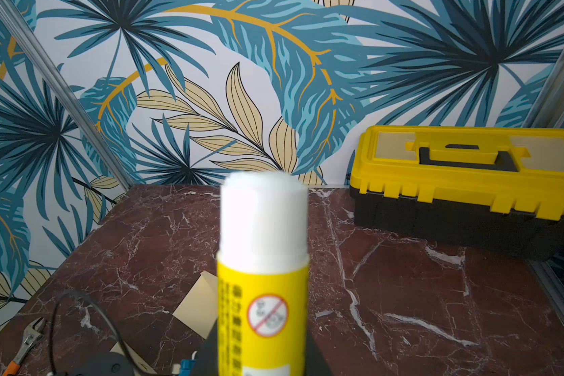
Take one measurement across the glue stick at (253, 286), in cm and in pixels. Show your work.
Physical span ≈ 2.1 cm
Edges: (218, 286), (307, 286)
Span in the image = 307 - 218 = 89 px
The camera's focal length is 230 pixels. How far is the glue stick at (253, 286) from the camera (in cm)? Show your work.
Depth = focal length · physical span / span in the image = 230 · 2.1 / 89 = 5.4 cm
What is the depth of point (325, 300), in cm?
45.4
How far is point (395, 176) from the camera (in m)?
0.421
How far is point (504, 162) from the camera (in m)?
0.378
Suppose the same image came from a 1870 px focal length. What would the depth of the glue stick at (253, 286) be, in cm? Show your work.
Depth = focal length · physical span / span in the image = 1870 · 2.1 / 89 = 44.1 cm
